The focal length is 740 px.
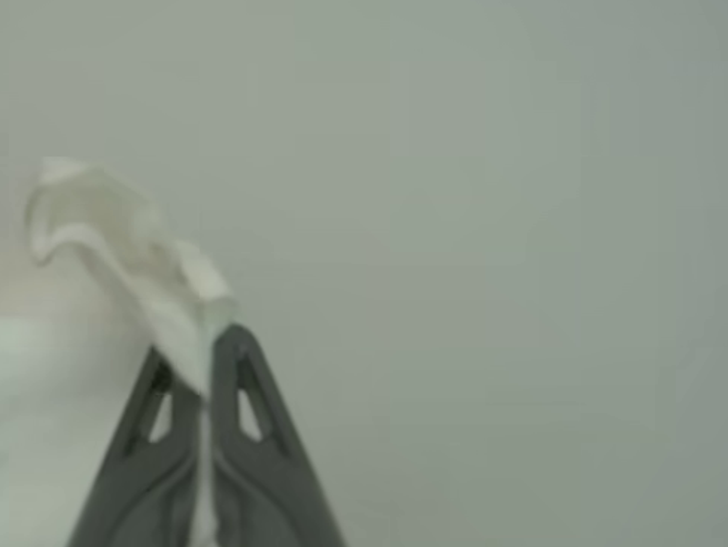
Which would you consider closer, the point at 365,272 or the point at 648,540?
the point at 365,272

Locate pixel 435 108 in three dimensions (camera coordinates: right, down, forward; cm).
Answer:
(2.5, -6.2, 28.8)

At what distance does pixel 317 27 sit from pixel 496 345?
0.153m

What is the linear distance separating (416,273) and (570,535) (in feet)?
0.534

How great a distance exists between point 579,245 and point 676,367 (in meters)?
0.079

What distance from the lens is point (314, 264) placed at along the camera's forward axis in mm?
300

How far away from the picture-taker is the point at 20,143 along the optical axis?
0.256m

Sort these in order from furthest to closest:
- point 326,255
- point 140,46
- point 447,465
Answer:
point 447,465 → point 326,255 → point 140,46

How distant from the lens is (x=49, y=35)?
246 mm

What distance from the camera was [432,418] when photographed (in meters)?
0.338

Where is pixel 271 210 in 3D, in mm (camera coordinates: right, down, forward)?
(-36, -25, 288)

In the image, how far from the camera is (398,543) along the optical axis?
1.185 ft

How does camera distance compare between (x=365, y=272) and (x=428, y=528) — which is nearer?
(x=365, y=272)

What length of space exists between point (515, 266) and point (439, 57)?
92 millimetres

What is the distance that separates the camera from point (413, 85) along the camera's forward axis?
28.3 centimetres

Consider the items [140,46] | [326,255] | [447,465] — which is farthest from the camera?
[447,465]

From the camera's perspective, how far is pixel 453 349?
12.89 inches

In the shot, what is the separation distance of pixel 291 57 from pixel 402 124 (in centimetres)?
5.0

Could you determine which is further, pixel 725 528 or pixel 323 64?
pixel 725 528

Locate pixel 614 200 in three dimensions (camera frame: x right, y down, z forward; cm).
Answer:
(9.7, -2.9, 31.8)

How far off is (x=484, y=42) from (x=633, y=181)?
3.37 inches

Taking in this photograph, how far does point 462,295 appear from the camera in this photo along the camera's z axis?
1.048 ft

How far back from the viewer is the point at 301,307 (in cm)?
30.5
